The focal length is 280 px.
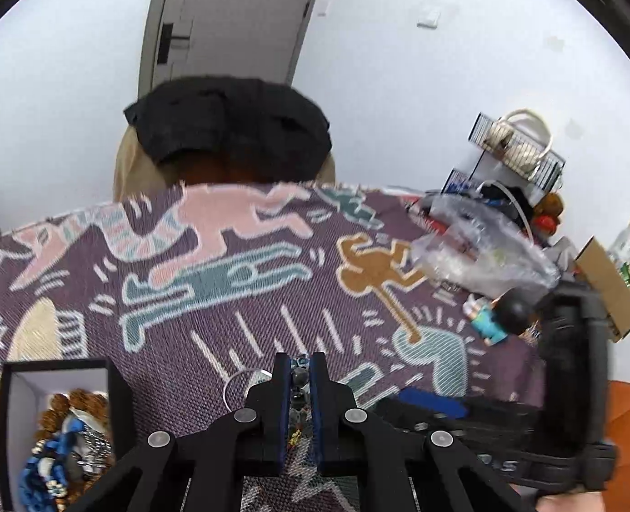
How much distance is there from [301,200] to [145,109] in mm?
375

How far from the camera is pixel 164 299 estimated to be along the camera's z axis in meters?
0.251

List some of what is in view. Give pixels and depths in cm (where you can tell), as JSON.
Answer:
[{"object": "plastic bag", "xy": [482, 250]}, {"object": "dark beaded bracelet", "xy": [299, 384]}, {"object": "black jewelry box", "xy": [7, 427]}, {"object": "purple patterned cloth", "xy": [214, 336], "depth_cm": 23.8}, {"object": "small figurine", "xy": [496, 320], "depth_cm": 32.0}]

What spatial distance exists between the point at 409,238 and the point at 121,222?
0.456m

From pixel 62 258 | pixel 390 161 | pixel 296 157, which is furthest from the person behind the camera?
pixel 390 161

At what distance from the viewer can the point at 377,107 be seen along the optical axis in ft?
3.479

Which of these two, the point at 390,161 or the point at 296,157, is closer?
the point at 296,157

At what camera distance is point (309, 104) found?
0.638 m

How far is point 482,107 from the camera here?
70.1 centimetres

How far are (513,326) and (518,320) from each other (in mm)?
11

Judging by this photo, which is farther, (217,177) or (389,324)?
(217,177)

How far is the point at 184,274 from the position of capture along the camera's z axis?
28.3 cm

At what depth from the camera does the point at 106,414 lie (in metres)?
0.136

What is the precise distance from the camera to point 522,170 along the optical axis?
0.572 meters

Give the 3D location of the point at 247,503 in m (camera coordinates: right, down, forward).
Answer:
(-0.046, 0.173, 0.136)

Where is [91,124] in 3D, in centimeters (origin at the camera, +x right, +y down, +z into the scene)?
(-111.7, -72.8, 97.5)

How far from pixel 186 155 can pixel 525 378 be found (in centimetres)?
70.8

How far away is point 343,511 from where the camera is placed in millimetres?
145
